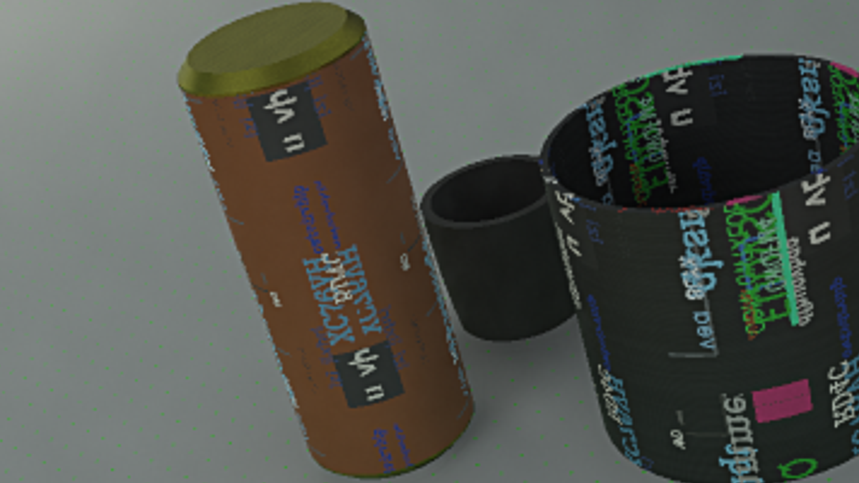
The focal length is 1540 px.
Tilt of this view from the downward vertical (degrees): 63
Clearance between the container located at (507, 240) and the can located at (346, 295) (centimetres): 2.3
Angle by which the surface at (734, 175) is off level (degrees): 90
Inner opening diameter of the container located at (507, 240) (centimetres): 4.1
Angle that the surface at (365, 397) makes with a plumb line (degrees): 0
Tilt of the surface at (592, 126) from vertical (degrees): 0
